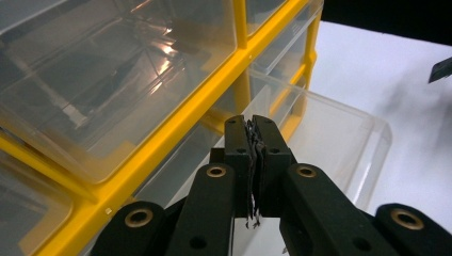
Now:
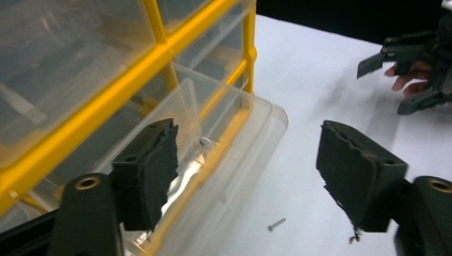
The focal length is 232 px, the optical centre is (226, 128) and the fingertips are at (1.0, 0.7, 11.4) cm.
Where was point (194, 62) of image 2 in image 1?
[270, 68]
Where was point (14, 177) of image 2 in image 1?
[110, 192]
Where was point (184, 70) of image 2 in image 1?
[262, 77]
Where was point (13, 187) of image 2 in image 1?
[109, 202]
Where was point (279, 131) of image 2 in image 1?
[383, 148]
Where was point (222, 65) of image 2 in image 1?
[279, 70]
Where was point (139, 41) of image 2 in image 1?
[217, 46]
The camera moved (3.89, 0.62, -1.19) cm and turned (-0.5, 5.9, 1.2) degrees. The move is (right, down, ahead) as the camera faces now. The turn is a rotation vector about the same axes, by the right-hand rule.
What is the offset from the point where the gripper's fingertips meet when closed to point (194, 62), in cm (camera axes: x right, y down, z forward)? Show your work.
Match in image 1: (270, 68)
Lens distortion: small
Without the rotation = (270, 68) rotated by (0.5, -5.9, -1.2) degrees = (244, 66)
Parallax in x = 244 - 194 = 50 px
Pixels from centre = 244 - 226 = 18 px
Depth = (focal length * move right - pixels from centre * move ahead) / parallax = (232 * 3.89 - 18 * (-1.19)) / 50 = (902.48 - (-21.42)) / 50 = 923.9 / 50 = 18.5 cm
Right of the camera = (x - centre x) * depth / focal length = (194 - 226) * 18.5 / 232 = -2.6 cm
Down from the camera = (y - centre y) * depth / focal length = (62 - 128) * 18.5 / 232 = -5.3 cm
Offset = (right, down, depth) - fingertips = (-2.6, -5.3, 18.5) - (1.0, 0.7, 11.4) = (-3.6, -6.0, 7.1) cm
Between the fingers? no
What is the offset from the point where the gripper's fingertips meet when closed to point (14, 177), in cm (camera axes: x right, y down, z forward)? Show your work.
Match in image 1: (110, 192)
Lens distortion: small
Without the rotation = (110, 192) rotated by (0.5, -5.9, -1.2) degrees = (80, 196)
Parallax in x = 80 - 14 = 66 px
Pixels from centre = 80 - 226 = -146 px
Depth = (focal length * move right - pixels from centre * move ahead) / parallax = (232 * 3.89 - (-146) * (-1.19)) / 66 = (902.48 - 173.74) / 66 = 728.74 / 66 = 11.0 cm
Right of the camera = (x - centre x) * depth / focal length = (14 - 226) * 11.0 / 232 = -10.1 cm
Down from the camera = (y - centre y) * depth / focal length = (177 - 128) * 11.0 / 232 = 2.3 cm
Offset = (right, down, depth) - fingertips = (-10.1, 2.3, 11.0) - (1.0, 0.7, 11.4) = (-11.1, 1.6, -0.4) cm
Between the fingers? no
